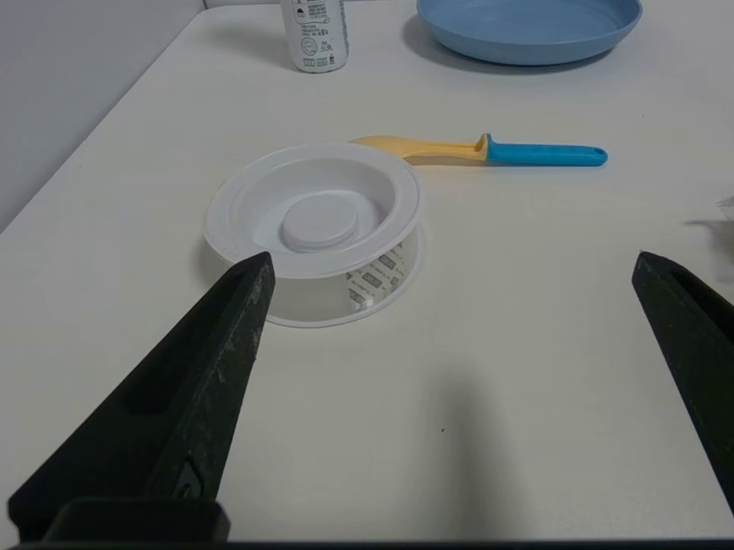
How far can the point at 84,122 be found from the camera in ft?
1.223

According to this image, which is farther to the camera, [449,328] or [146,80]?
[146,80]

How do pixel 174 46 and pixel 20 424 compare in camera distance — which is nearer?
pixel 20 424

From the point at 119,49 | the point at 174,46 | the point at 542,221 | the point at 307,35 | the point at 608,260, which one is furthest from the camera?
the point at 174,46

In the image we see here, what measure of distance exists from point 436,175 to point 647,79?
8.25 inches

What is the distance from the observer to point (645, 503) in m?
0.154

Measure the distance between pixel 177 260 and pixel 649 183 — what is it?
266 mm

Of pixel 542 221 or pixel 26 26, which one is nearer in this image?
pixel 542 221

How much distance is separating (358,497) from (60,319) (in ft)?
0.551

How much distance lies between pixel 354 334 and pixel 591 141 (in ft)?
0.687

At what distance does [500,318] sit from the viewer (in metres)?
0.216

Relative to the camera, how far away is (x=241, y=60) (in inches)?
17.61

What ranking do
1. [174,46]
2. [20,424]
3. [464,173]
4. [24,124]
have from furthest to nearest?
[174,46]
[24,124]
[464,173]
[20,424]

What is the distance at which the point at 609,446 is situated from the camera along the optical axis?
169 mm

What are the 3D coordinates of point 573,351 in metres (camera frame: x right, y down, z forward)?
(0.087, 0.032, 0.199)

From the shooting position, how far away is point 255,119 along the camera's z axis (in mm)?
367

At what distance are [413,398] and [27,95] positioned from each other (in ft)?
1.004

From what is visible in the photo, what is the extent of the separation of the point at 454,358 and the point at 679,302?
4.55 inches

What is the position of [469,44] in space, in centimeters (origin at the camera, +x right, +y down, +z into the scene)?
(8.2, -18.3, 38.5)

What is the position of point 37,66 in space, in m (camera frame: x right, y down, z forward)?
(-0.207, -0.131, 0.330)

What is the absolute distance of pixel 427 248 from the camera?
0.252 m

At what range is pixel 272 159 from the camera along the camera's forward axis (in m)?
0.261

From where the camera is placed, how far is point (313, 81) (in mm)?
403
